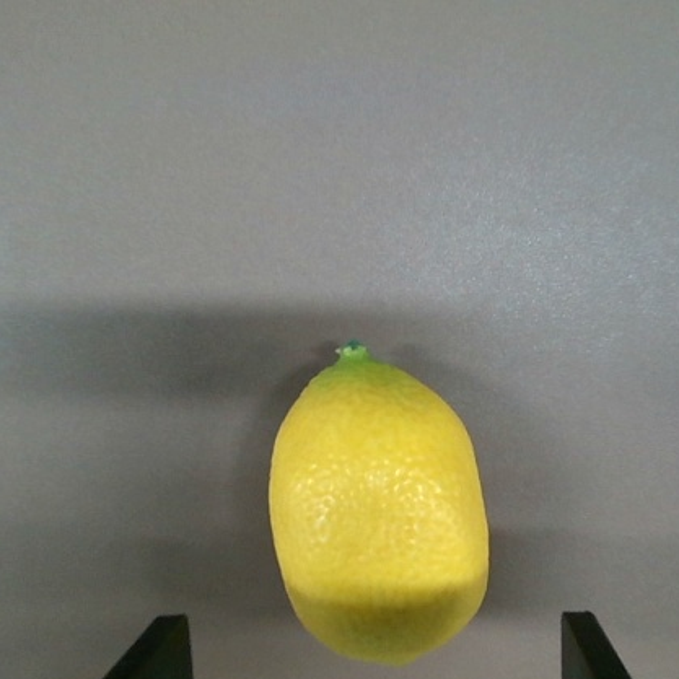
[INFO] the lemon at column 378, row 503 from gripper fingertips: 0.03 m.
